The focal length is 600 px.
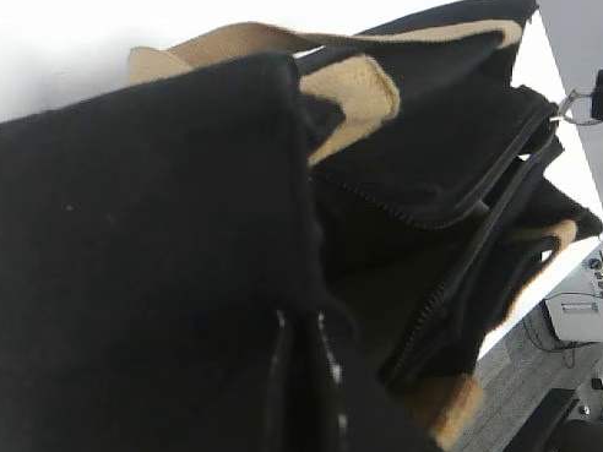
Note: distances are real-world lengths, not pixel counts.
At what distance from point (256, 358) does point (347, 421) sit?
0.070ft

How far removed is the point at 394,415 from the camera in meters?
0.08

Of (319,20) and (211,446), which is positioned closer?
(211,446)

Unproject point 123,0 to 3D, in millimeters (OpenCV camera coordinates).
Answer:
(-101, -128, 336)

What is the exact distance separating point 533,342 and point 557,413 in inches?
56.46

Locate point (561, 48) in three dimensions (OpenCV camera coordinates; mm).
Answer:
(488, -334, 1129)

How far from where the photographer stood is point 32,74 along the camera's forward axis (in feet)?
0.99

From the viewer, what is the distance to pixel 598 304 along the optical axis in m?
1.85

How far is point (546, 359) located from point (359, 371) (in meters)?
1.99

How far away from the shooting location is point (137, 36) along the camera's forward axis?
1.112 ft

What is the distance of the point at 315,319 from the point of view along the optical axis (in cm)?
10.8

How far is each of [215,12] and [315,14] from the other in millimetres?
86

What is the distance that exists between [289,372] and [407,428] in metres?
0.02

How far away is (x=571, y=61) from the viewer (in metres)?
1.13

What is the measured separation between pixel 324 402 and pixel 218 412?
0.048 feet

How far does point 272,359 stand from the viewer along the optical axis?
0.10 meters

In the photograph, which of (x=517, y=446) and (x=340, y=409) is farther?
(x=517, y=446)

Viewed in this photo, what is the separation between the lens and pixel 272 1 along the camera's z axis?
1.320ft

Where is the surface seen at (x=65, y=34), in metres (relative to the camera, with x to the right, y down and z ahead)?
(-0.125, -0.101, 0.314)

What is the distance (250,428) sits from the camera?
0.08 metres
